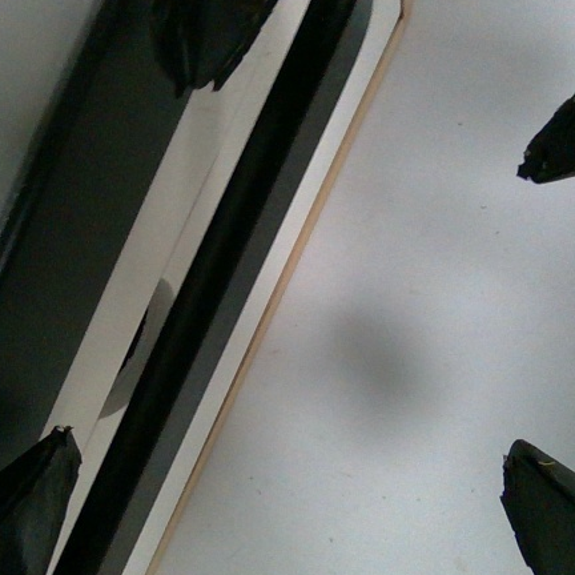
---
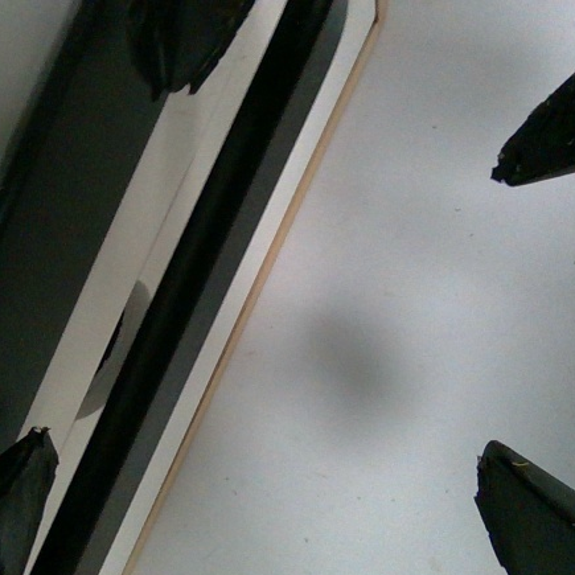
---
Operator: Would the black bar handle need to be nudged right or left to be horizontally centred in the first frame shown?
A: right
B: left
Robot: A
